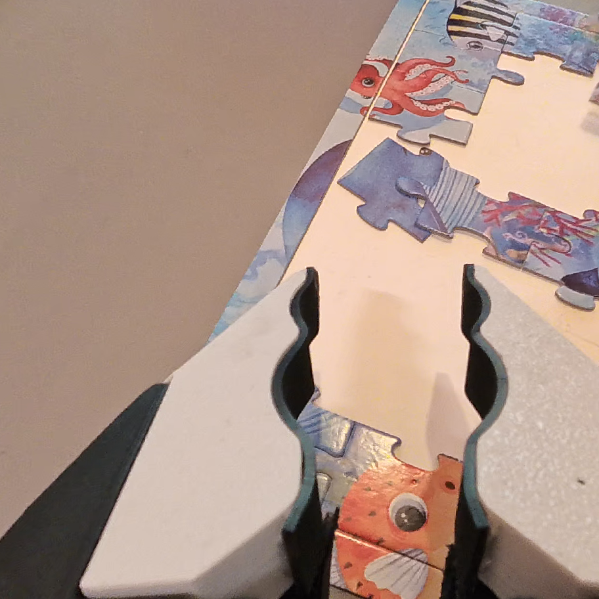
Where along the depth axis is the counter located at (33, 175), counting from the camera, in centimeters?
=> 24.7cm
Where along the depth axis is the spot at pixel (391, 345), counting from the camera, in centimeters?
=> 19.1cm
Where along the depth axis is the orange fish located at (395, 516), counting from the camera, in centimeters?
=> 16.3cm
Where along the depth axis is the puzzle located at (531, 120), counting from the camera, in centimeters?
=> 24.0cm
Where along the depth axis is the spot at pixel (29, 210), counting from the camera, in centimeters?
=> 23.9cm
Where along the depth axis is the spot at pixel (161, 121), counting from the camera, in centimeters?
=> 25.7cm
